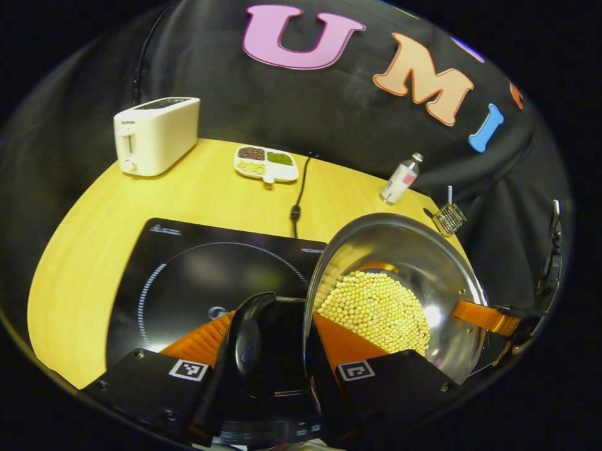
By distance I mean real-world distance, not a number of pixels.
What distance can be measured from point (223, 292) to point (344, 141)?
54.5 centimetres

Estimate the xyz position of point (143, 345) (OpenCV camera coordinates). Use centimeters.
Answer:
(-13.8, 12.6, 10.7)

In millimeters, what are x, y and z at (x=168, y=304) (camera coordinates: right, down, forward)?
(-122, 86, 145)

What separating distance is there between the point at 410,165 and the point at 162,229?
539 mm

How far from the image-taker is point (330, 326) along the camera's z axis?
106mm

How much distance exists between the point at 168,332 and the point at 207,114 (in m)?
0.60

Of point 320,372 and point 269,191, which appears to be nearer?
point 320,372

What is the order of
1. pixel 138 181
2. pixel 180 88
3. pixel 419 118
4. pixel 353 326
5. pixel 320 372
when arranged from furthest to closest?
pixel 419 118, pixel 180 88, pixel 138 181, pixel 353 326, pixel 320 372

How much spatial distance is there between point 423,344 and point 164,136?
53.4 centimetres

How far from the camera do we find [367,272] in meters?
0.20

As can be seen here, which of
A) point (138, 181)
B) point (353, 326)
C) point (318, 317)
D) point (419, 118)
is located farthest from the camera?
point (419, 118)

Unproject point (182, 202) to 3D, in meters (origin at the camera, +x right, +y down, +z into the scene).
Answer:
(-0.194, -0.046, 0.287)

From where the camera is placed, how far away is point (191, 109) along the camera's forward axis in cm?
32.1

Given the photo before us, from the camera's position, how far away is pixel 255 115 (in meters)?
0.47

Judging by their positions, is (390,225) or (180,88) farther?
(180,88)

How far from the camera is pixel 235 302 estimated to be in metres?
0.17

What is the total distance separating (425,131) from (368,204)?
346mm

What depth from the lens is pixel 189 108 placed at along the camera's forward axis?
30.7cm

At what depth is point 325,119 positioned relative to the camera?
1.585 feet

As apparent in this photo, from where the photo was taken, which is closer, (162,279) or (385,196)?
(162,279)

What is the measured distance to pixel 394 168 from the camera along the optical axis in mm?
603

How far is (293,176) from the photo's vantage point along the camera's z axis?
424 millimetres

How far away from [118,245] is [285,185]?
0.33 meters
